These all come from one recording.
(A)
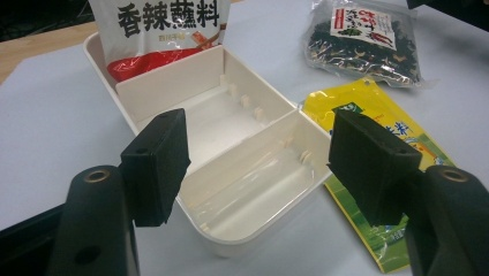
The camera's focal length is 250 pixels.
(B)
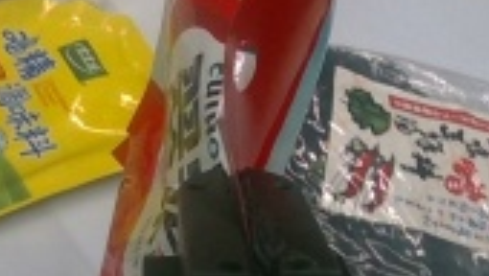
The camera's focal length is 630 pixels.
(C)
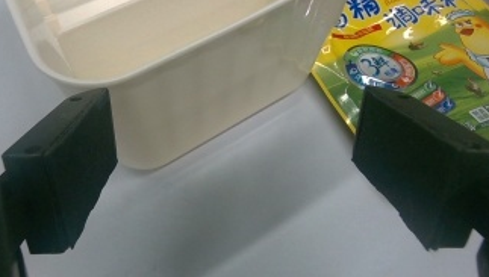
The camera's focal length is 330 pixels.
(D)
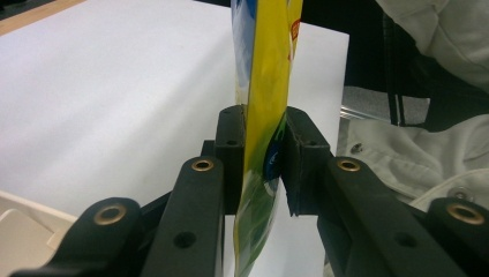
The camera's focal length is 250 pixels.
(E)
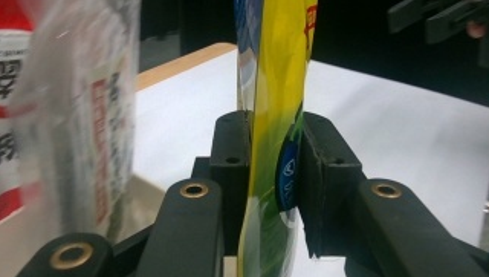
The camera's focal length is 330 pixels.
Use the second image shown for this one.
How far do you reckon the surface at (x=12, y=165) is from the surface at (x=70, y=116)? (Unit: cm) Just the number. 4.2
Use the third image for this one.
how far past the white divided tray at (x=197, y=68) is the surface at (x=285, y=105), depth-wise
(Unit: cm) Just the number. 9.1
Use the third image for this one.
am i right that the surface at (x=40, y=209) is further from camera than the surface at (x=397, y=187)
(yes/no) No.
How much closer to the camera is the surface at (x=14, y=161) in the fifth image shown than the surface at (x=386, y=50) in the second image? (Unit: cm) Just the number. 18.0
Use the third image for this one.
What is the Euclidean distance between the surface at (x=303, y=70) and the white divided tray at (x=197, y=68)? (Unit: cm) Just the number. 8.8
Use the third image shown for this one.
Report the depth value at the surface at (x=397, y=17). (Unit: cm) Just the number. 23.1
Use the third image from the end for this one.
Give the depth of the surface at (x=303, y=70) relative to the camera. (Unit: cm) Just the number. 18.5
